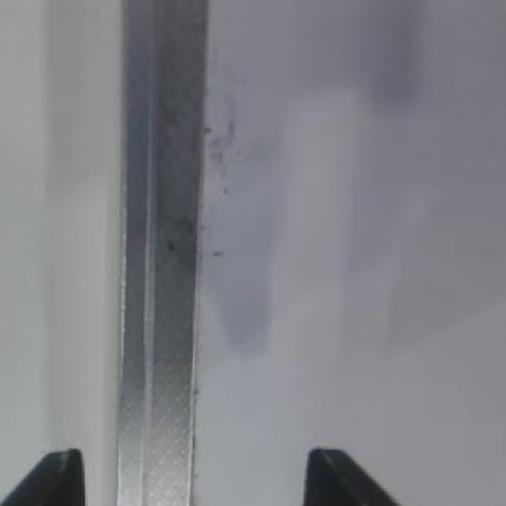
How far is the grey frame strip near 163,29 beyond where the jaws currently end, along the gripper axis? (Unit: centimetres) 5 cm
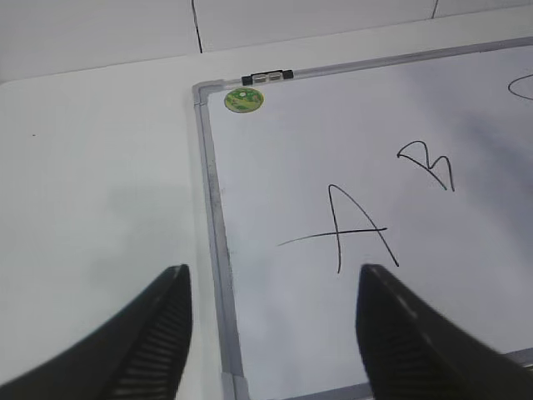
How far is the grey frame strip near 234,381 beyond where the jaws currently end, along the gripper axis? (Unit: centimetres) 16 cm
